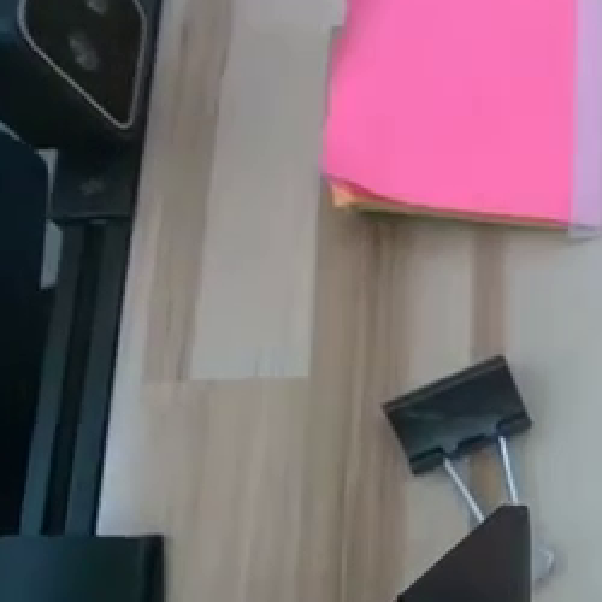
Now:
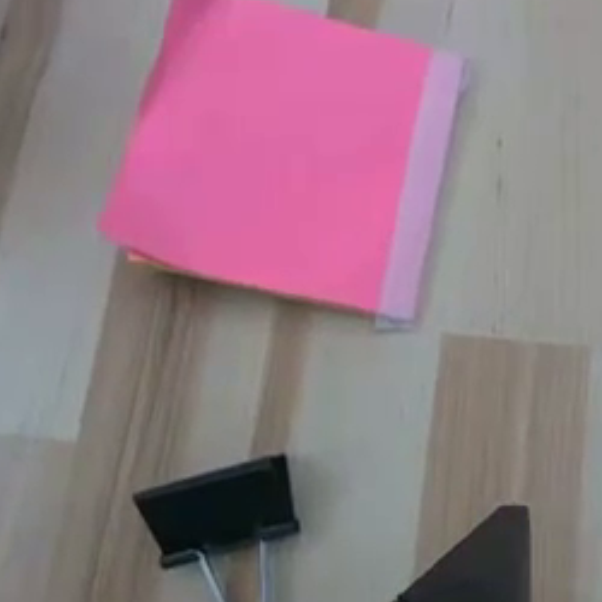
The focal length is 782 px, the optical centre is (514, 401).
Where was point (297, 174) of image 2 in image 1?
[480, 109]
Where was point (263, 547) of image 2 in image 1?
[503, 444]
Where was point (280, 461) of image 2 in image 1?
[500, 363]
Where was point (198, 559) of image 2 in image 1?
[443, 462]
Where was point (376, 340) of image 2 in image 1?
[572, 249]
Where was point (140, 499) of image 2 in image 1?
[378, 412]
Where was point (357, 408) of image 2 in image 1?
[563, 312]
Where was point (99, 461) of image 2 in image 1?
[332, 390]
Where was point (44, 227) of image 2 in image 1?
[247, 193]
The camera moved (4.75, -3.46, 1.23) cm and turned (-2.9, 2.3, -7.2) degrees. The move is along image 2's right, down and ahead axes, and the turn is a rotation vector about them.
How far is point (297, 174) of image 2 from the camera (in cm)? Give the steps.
Match in image 1: (480, 109)
Lens distortion: small
Corrected for the turn = (480, 109) rotated by (2.9, -2.3, 7.2) degrees = (488, 59)
Disparity in x = 488 - 297 = 191 px
Pixels from centre = 488 - 514 = -26 px
Depth = (focal length · move right - pixels from centre · move ahead) / disparity = (782 · 4.75 - (-26) · 1.23) / 191 = (3714.5 - (-31.98)) / 191 = 3746.48 / 191 = 19.6 cm
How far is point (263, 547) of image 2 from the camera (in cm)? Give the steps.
Match in image 1: (503, 444)
Lens distortion: small
Corrected for the turn = (503, 444) rotated by (2.9, -2.3, 7.2) degrees = (469, 401)
Disparity in x = 469 - 263 = 206 px
Pixels from centre = 469 - 514 = -45 px
Depth = (focal length · move right - pixels from centre · move ahead) / disparity = (782 · 4.75 - (-45) · 1.23) / 206 = (3714.5 - (-55.35)) / 206 = 3769.85 / 206 = 18.3 cm
